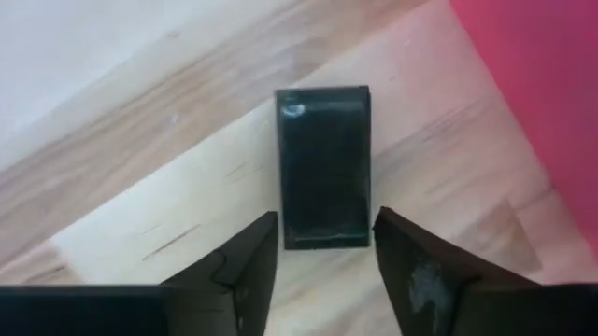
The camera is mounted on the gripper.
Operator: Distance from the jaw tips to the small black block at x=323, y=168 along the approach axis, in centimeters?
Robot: About 0.7 cm along the axis.
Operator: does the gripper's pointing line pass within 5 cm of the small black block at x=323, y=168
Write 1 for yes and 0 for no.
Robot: 1
